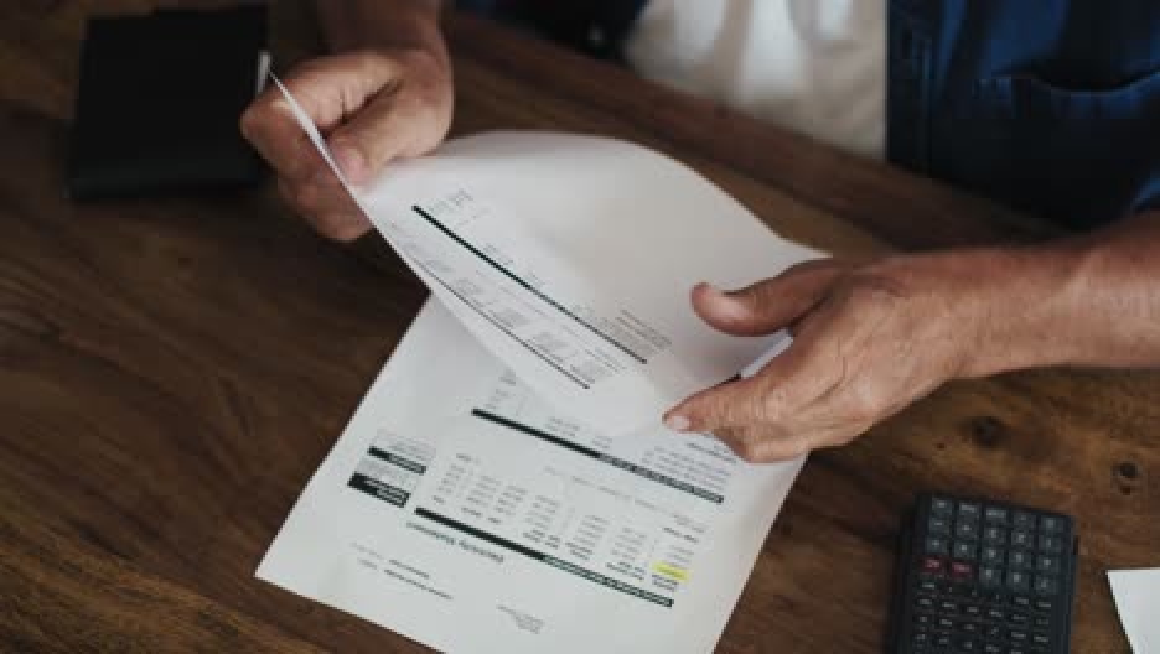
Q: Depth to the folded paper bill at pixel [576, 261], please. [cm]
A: 91.1 cm
